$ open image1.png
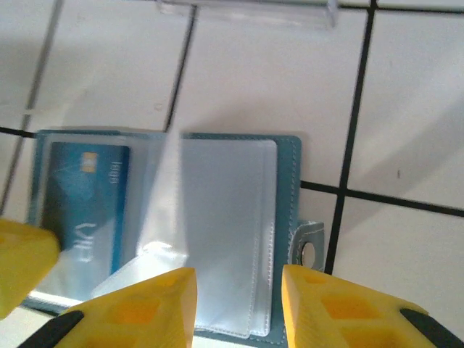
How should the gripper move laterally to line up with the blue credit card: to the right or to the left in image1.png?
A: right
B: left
B
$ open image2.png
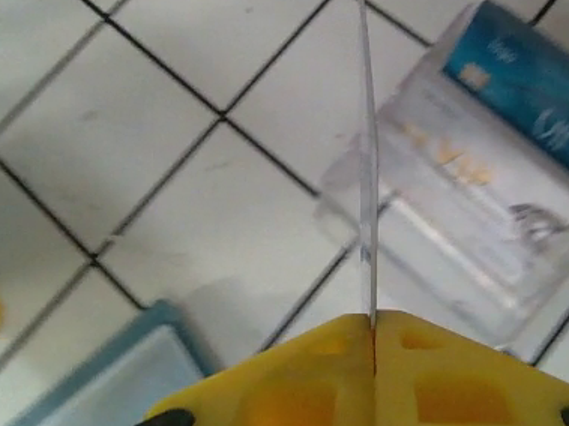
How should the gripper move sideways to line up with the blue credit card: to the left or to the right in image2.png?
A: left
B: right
B
